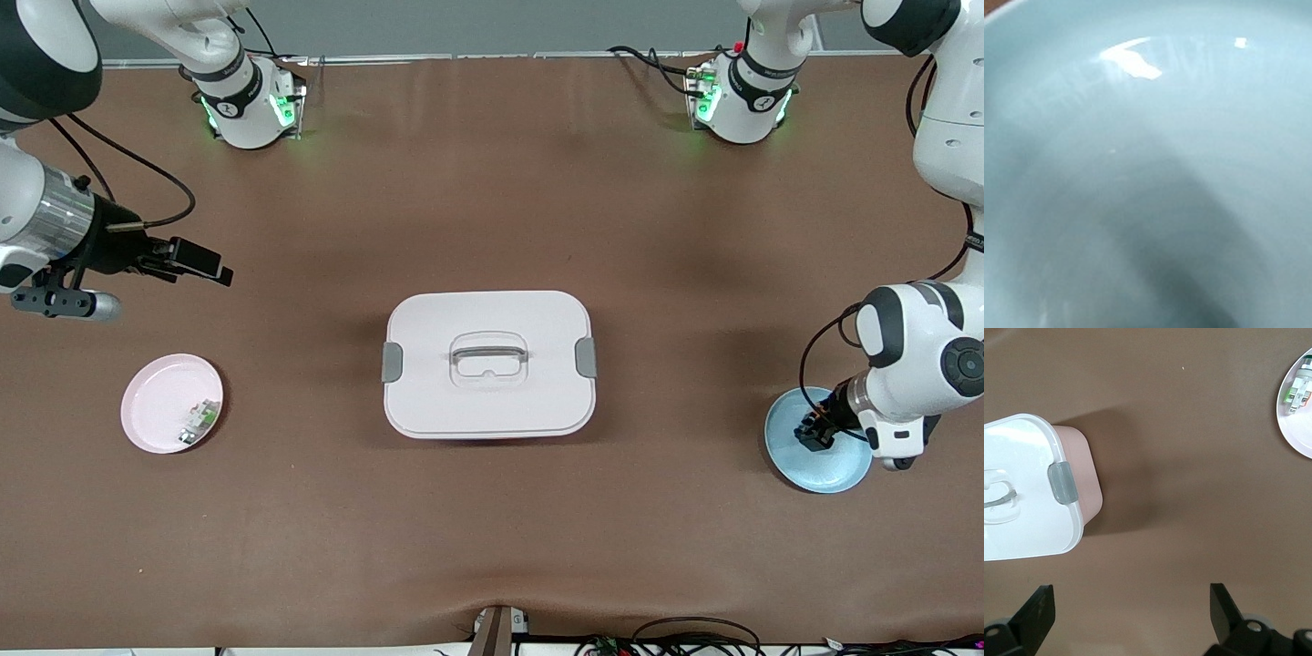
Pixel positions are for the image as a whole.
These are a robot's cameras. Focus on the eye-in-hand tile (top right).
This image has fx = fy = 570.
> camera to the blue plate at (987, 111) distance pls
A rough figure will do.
15 centimetres
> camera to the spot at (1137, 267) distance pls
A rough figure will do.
16 centimetres
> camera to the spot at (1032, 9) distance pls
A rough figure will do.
14 centimetres
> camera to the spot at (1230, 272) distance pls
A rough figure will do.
16 centimetres
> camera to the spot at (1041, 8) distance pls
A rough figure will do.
14 centimetres
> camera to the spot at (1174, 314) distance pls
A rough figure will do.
16 centimetres
